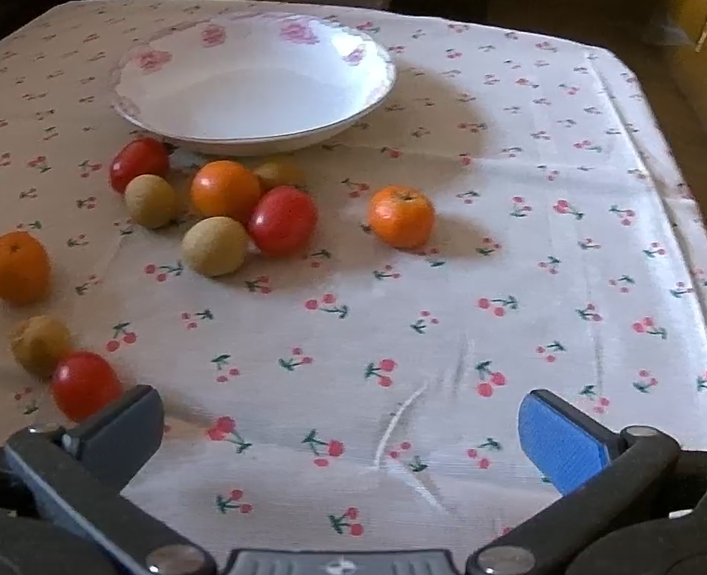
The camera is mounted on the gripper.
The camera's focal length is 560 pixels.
between the surface at x=145, y=153 and the surface at x=220, y=111 which is further from camera

surface at x=220, y=111

how much further is the surface at x=304, y=5 than the surface at x=173, y=32 from the cam
(Unit: cm) Leave out the unit.

11.3

Tell me how far into the scene the surface at x=80, y=361 sits, measured from the camera. (Unit: cm) Leave out the unit.

19.7

distance camera the surface at x=319, y=164
(Unit: cm) Leave out the unit.

32.1

